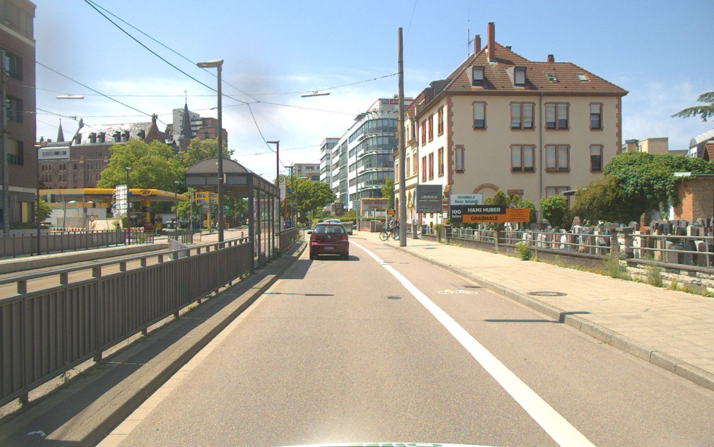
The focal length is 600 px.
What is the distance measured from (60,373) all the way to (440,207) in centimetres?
4492

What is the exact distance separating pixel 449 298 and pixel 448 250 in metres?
17.1

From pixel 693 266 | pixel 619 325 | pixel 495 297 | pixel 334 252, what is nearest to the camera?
pixel 619 325

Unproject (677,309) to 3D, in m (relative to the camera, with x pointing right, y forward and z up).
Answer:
(5.04, 9.61, -1.36)

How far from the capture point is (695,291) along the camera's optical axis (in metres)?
11.3

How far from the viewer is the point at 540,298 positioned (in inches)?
449

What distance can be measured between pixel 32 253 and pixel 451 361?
25.1 m

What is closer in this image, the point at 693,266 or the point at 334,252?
the point at 693,266

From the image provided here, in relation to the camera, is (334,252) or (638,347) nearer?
(638,347)

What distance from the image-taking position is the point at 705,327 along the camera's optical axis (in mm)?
8233

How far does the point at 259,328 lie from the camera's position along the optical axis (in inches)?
345

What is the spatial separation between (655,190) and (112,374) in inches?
1317

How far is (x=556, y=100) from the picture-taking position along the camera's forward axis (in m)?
49.9

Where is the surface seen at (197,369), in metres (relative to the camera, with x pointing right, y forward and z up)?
(-1.75, 6.34, -1.51)

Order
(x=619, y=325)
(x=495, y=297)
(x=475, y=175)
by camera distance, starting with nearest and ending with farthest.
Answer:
(x=619, y=325)
(x=495, y=297)
(x=475, y=175)

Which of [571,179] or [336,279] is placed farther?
[571,179]

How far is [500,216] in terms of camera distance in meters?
36.0

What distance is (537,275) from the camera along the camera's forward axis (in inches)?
633

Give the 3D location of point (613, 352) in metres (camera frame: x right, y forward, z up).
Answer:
(3.06, 7.34, -1.55)

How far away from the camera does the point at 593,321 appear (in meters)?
8.91

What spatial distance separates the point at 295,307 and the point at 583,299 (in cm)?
541

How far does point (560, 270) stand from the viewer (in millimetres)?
16701

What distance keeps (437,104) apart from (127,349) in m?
47.7
